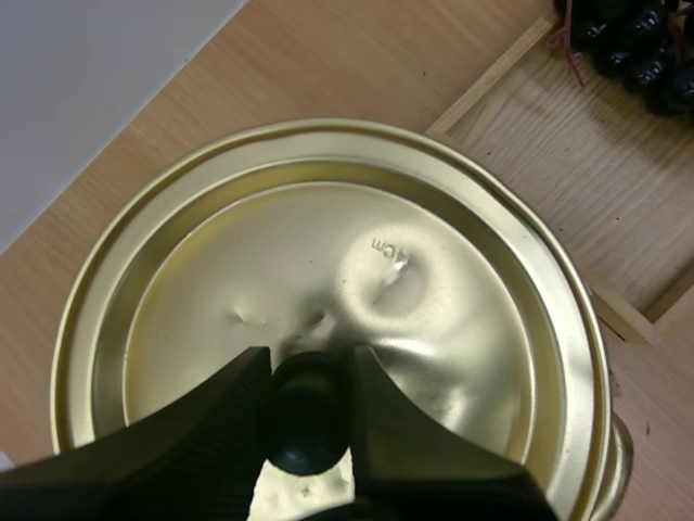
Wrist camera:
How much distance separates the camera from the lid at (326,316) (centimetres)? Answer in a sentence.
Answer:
The depth is 13.6 cm.
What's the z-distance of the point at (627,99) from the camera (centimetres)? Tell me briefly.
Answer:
Around 23.4 cm.
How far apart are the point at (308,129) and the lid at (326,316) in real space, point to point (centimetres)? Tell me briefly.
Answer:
About 5.9 cm.
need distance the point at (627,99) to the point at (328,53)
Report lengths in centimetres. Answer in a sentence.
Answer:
That's roughly 17.6 cm.
